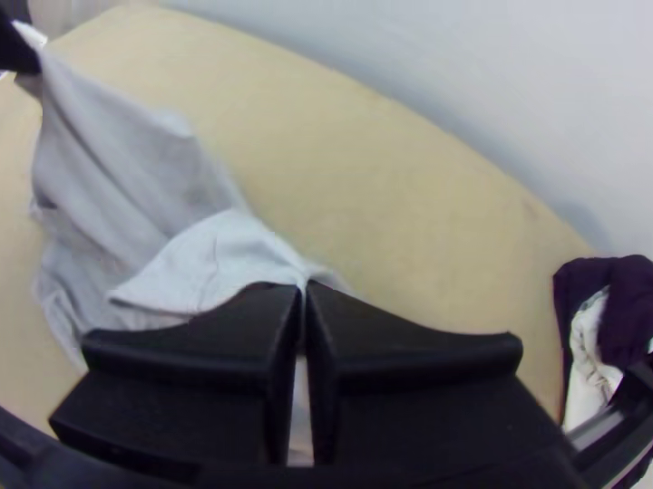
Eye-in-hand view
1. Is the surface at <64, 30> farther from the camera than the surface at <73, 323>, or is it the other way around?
surface at <64, 30>
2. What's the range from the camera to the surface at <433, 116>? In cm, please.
45.5
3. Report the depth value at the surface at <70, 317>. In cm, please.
18.5
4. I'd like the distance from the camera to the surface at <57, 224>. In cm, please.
20.3
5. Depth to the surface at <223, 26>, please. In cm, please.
42.8
